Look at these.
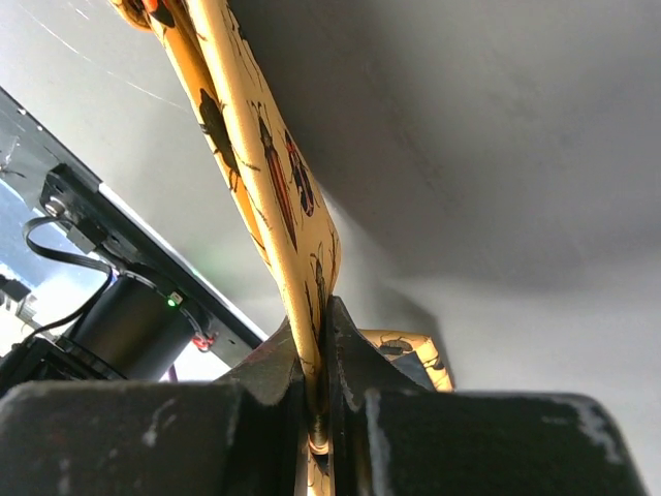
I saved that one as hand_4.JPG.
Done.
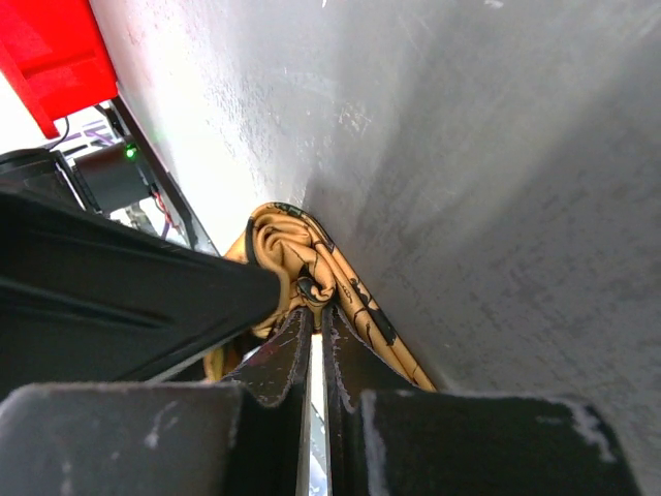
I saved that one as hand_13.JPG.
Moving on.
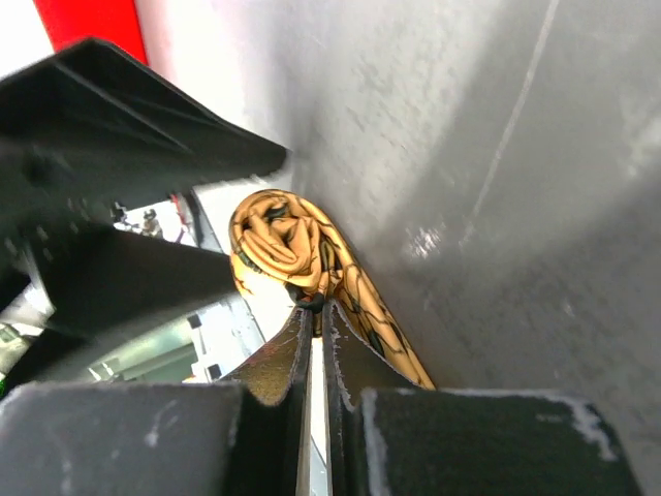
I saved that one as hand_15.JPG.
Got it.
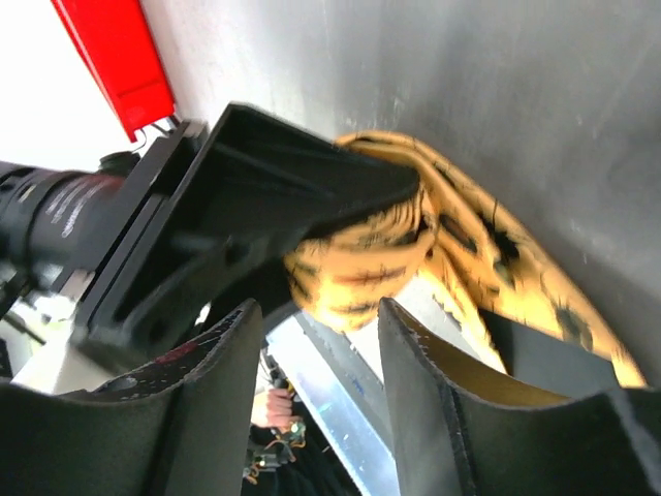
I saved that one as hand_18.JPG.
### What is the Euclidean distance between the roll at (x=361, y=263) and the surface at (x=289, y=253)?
29 mm

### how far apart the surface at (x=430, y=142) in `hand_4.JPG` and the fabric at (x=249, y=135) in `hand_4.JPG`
51 mm

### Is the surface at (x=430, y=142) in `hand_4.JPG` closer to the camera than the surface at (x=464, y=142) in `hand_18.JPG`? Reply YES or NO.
YES

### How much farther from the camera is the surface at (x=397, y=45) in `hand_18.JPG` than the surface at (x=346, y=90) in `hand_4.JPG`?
38 mm

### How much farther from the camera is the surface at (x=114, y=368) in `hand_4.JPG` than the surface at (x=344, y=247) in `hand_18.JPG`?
79 mm

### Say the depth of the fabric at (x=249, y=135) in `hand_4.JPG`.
75 mm

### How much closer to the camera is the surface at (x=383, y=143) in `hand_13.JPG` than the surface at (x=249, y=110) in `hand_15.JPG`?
102 mm

